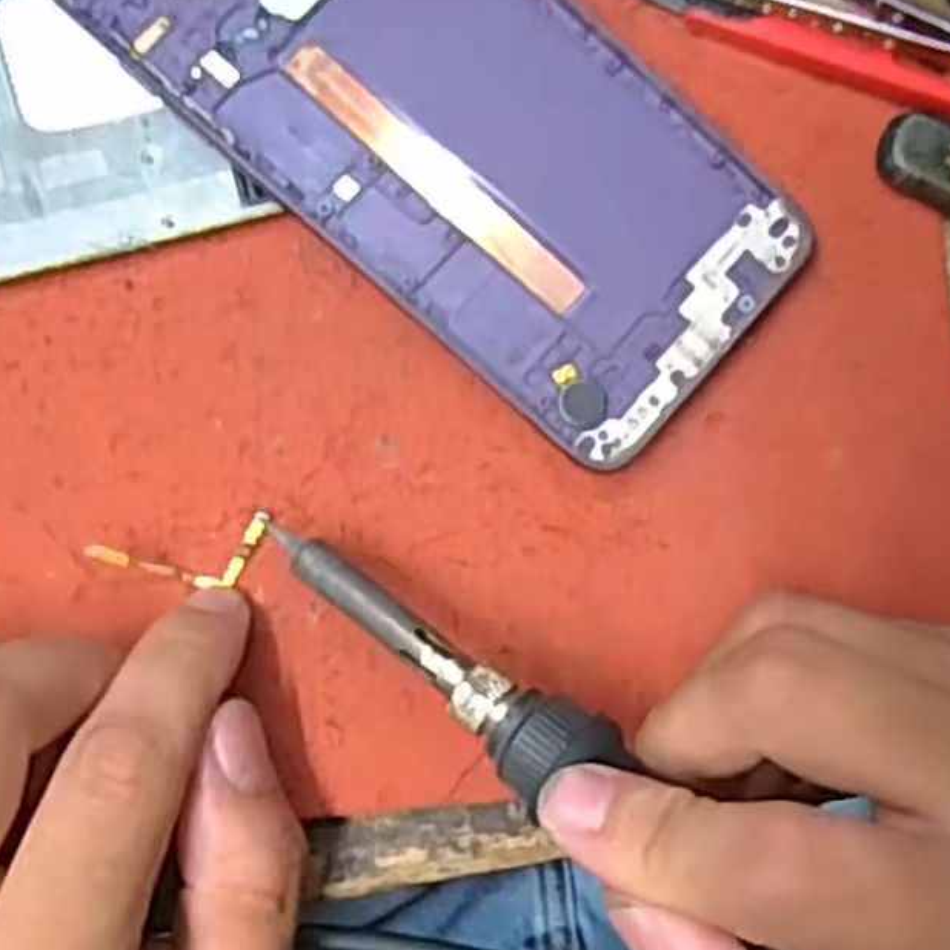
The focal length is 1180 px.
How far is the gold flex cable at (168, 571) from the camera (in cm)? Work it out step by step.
Edges: (86, 557), (271, 519)
Real span ≈ 3.9 cm
Span in pixels = √((271 − 86)² + (557 − 519)²) = 189 px
Depth = focal length × real span / span in pixels = 1180 × 3.9 / 189 = 24.3 cm
